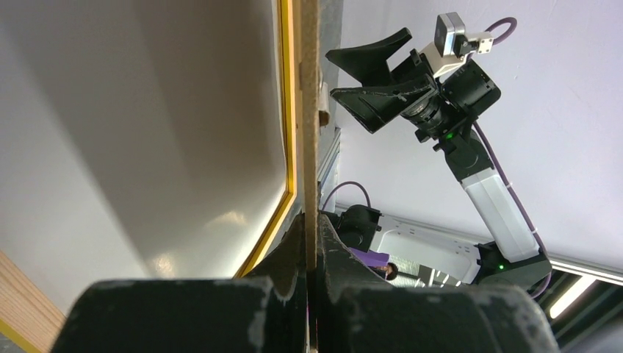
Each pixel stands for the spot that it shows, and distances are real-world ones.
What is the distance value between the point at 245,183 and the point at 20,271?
227 millimetres

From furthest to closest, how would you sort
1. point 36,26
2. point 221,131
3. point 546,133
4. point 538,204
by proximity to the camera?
point 538,204, point 546,133, point 221,131, point 36,26

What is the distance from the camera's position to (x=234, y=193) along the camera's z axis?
342mm

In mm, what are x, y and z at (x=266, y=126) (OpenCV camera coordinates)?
(-61, -62, 387)

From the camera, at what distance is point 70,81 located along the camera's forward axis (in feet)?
0.498

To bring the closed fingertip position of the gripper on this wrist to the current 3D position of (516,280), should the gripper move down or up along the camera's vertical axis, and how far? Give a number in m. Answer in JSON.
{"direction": "down", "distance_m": 0.155}

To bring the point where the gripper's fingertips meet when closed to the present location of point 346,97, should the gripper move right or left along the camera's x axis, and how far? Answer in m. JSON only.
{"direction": "right", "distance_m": 0.040}

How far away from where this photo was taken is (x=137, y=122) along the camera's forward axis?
19.5 centimetres

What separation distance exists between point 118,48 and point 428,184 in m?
0.835

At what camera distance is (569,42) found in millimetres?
598

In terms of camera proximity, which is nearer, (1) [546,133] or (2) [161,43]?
(2) [161,43]

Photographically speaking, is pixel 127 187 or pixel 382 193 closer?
pixel 127 187

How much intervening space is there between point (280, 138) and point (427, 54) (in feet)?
0.773

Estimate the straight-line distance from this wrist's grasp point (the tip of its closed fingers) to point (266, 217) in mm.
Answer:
305

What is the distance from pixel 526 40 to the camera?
616 millimetres

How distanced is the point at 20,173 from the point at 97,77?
59 millimetres

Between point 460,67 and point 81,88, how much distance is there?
449 mm

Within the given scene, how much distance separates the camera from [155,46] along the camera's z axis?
0.198m

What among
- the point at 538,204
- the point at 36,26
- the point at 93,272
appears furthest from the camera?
the point at 538,204

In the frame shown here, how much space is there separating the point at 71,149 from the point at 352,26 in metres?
0.641

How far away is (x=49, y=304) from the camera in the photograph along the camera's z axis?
6.34 inches

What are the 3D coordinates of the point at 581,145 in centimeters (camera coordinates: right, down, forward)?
(59.2, -7.2, 70.5)

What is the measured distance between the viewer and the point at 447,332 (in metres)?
0.030

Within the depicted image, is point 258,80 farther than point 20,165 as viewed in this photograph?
Yes

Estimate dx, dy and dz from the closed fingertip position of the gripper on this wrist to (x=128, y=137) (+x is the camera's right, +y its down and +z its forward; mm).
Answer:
(-112, -43, 43)

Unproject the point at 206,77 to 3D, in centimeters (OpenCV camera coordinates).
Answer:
(-8.8, -8.0, 25.3)

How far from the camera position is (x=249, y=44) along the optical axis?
30.6 centimetres
